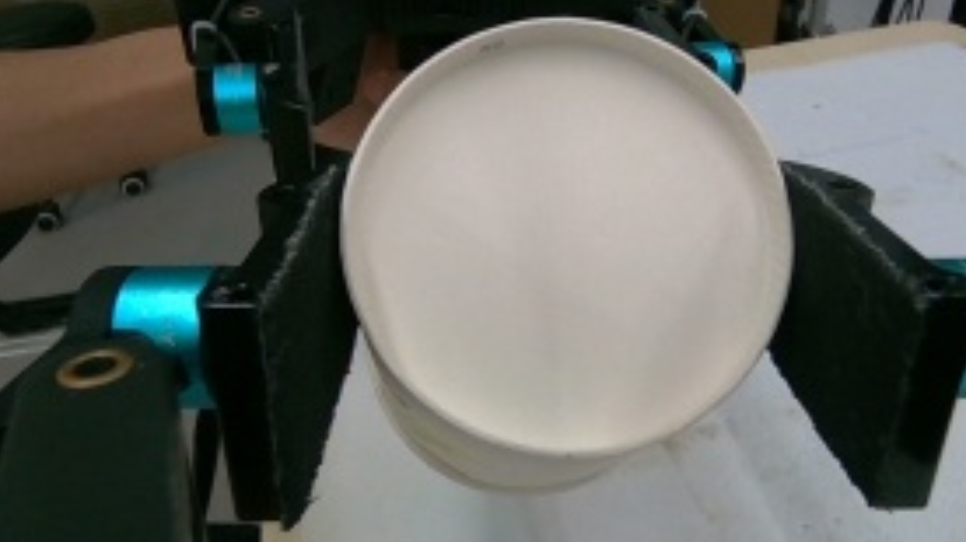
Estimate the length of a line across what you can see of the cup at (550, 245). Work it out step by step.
Real size ≈ 5.7 cm
Edges: (367, 341), (762, 136)
Size in the image = √((762 − 367)² + (341 − 136)²) = 445 px
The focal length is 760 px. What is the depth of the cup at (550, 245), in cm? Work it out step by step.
Distance from the camera = focal length × real size ÷ size in the image = 760 × 5.7 ÷ 445 = 9.7 cm
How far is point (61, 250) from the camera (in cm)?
188.5
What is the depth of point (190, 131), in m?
0.331
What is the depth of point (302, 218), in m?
0.088
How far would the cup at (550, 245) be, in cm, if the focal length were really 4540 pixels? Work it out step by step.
Distance from the camera = focal length × real size ÷ size in the image = 4540 × 5.7 ÷ 445 = 58.2 cm
